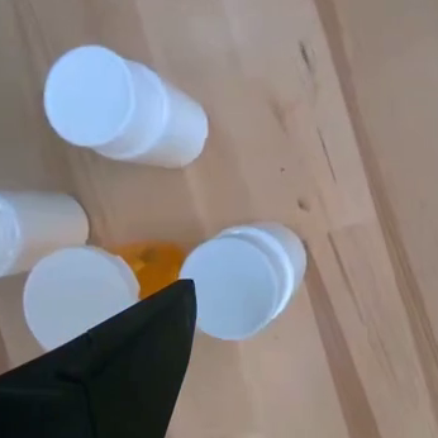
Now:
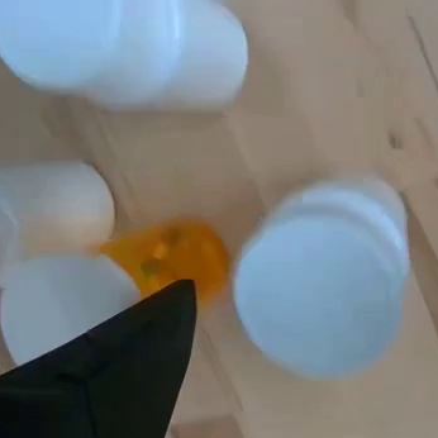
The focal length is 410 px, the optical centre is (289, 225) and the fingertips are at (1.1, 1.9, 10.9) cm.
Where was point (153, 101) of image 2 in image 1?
[140, 158]
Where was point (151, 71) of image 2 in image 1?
[144, 139]
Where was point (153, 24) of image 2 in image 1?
[152, 113]
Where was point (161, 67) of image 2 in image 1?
[151, 137]
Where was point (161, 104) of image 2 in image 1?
[144, 160]
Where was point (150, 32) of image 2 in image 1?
[150, 115]
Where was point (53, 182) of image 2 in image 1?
[48, 205]
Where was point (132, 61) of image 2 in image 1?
[135, 132]
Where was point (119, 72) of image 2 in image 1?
[125, 138]
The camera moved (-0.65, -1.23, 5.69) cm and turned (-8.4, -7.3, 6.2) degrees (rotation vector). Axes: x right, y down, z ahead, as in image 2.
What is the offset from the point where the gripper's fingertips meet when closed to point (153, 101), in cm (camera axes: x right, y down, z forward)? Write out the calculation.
Match in image 1: (140, 158)
Lens distortion: small
Without the rotation = (140, 158) rotated by (8.4, 7.3, -6.2) degrees = (184, 112)
Parallax in x = 184 - 153 = 31 px
Pixels from centre = 184 - 289 = -105 px
Depth = (focal length * move right - pixels from centre * move ahead) / parallax = (410 * (-0.65) - (-105) * 5.69) / 31 = (-266.5 - (-597.45)) / 31 = 330.95 / 31 = 10.7 cm
Right of the camera = (x - centre x) * depth / focal length = (153 - 289) * 10.7 / 410 = -3.5 cm
Down from the camera = (y - centre y) * depth / focal length = (101 - 225) * 10.7 / 410 = -3.2 cm
Offset = (right, down, depth) - fingertips = (-3.5, -3.2, 10.7) - (1.1, 1.9, 10.9) = (-4.6, -5.1, -0.2) cm
Would closing now pinch that exact spot? no
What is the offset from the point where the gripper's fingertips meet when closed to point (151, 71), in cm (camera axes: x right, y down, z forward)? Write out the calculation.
Match in image 1: (144, 139)
Lens distortion: small
Without the rotation = (144, 139) rotated by (8.4, 7.3, -6.2) degrees = (185, 92)
Parallax in x = 185 - 151 = 34 px
Pixels from centre = 185 - 289 = -104 px
Depth = (focal length * move right - pixels from centre * move ahead) / parallax = (410 * (-0.65) - (-104) * 5.69) / 34 = (-266.5 - (-591.76)) / 34 = 325.26 / 34 = 9.6 cm
Right of the camera = (x - centre x) * depth / focal length = (151 - 289) * 9.6 / 410 = -3.2 cm
Down from the camera = (y - centre y) * depth / focal length = (71 - 225) * 9.6 / 410 = -3.6 cm
Offset = (right, down, depth) - fingertips = (-3.2, -3.6, 9.6) - (1.1, 1.9, 10.9) = (-4.3, -5.5, -1.3) cm
Would closing now pinch that exact spot? no
